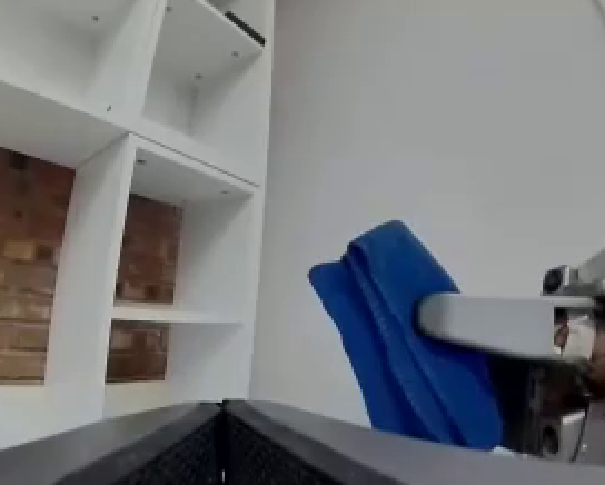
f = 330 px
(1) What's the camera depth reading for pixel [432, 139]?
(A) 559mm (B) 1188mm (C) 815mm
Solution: C
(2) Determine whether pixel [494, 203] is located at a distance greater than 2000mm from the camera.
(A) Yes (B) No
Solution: B
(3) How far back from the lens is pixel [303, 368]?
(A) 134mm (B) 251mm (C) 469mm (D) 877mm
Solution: D
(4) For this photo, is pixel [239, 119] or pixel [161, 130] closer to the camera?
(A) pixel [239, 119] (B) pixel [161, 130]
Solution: B
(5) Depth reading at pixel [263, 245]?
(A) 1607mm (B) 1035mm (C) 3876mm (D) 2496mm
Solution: B
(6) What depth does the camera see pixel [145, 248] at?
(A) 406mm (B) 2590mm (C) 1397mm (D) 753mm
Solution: D
